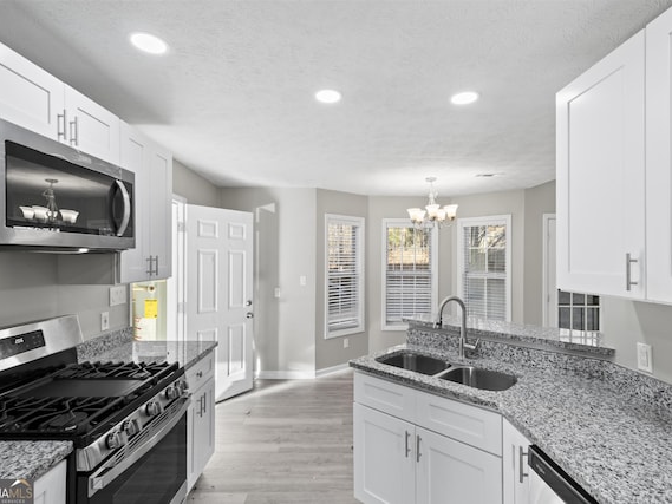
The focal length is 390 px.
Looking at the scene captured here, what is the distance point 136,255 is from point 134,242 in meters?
0.27

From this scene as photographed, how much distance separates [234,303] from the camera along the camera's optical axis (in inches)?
172

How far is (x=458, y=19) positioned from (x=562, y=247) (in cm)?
104

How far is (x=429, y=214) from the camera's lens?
415 centimetres

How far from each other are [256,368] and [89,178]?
3690mm

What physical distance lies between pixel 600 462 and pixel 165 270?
265 cm

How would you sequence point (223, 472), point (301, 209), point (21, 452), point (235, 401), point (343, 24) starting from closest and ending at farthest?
point (21, 452) → point (343, 24) → point (223, 472) → point (235, 401) → point (301, 209)

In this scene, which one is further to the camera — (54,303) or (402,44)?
(54,303)

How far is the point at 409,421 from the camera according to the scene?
2.08 meters

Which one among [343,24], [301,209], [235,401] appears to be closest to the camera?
[343,24]

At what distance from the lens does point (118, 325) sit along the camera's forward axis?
2.76 m

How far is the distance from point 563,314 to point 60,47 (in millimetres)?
5437

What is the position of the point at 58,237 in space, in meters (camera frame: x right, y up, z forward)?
(-1.12, 0.06, 1.59)

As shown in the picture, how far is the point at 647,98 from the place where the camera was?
49.3 inches

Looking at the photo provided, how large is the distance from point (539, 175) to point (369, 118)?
2677 millimetres

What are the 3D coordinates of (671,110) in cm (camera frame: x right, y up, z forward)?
(100, 42, 117)

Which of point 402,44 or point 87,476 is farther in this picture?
point 402,44

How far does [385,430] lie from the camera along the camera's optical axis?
2.20 metres

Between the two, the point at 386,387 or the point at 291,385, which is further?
the point at 291,385

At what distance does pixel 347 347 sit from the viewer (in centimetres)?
548

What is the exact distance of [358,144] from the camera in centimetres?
325

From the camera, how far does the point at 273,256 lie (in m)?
5.06

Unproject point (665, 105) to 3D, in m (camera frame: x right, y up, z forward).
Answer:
(1.00, 0.44, 1.19)
